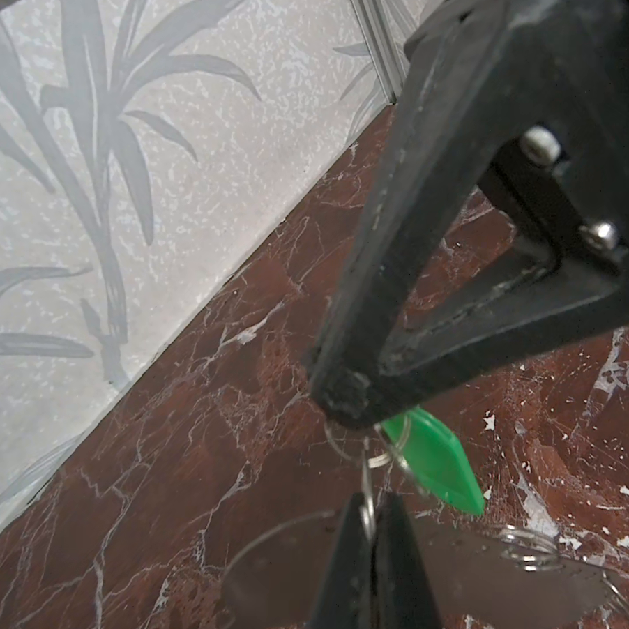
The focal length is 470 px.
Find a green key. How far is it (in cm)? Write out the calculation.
Location: (436, 470)
Edge pixels: (415, 483), (461, 444)
Span in pixels = √((461 - 415)² + (483 - 444)²) = 60 px
Physical span ≈ 1.6 cm
Depth = focal length × physical span / span in pixels = 470 × 1.6 / 60 = 12.5 cm
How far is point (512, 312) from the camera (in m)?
0.100
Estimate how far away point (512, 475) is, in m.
0.337
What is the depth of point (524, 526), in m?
0.313
